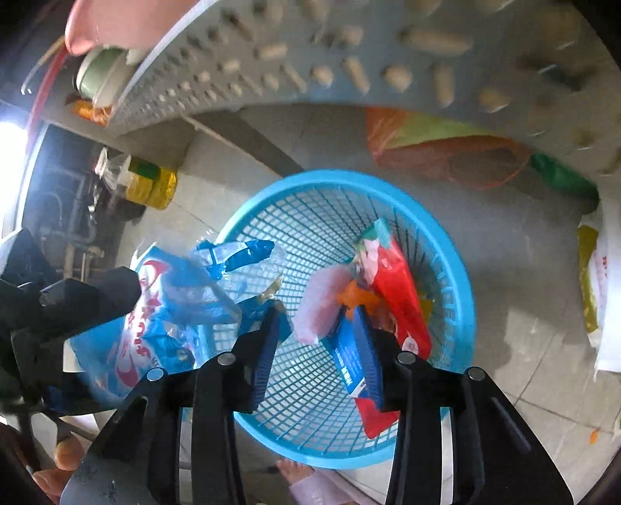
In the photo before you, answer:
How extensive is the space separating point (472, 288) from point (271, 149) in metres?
0.373

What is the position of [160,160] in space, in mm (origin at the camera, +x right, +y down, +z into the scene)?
(-572, -349, 678)

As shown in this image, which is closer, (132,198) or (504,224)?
(504,224)

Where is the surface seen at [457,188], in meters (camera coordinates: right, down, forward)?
(0.210, -0.102, 0.304)

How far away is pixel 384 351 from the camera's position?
3.35 inches

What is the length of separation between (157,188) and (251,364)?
0.877 m

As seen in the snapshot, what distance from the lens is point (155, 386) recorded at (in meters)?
0.057

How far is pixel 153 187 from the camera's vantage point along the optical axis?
679mm

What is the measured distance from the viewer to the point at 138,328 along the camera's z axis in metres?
0.111

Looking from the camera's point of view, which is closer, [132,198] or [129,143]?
[129,143]

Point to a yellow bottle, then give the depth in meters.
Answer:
(151,183), 0.669 meters

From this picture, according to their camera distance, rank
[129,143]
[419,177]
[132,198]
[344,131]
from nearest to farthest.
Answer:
[419,177]
[344,131]
[129,143]
[132,198]

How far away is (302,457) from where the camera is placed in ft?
0.457

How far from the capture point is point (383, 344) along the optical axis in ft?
0.292

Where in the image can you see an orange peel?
[357, 295]

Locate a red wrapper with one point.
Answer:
[400,295]

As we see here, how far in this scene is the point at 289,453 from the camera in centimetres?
14.4

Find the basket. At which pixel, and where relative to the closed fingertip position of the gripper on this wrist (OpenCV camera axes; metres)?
(458,291), offset (0.091, -0.013, 0.006)

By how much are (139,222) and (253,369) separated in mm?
1181

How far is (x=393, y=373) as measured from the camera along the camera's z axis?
74 mm

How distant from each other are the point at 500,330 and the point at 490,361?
0.046 m
